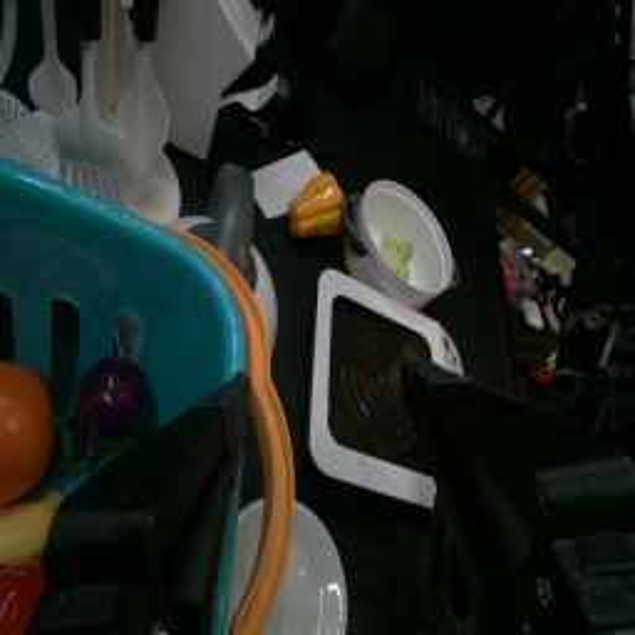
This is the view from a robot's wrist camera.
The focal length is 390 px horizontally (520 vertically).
Q: Tell me how far into the scene the teal oval basket at (150, 261) sits, measured from the camera. No need to be exact.
A: 19 cm
Q: Tell me the distance from the viewpoint to the orange at (21, 430). No need to be exact.
A: 19 cm
Q: I want the one farther from the camera, the point at (341, 326) or the white bowl at (398, 241).
A: the white bowl at (398, 241)
Q: please estimate depth for the point at (244, 97)
No need to be exact.
A: 43 cm
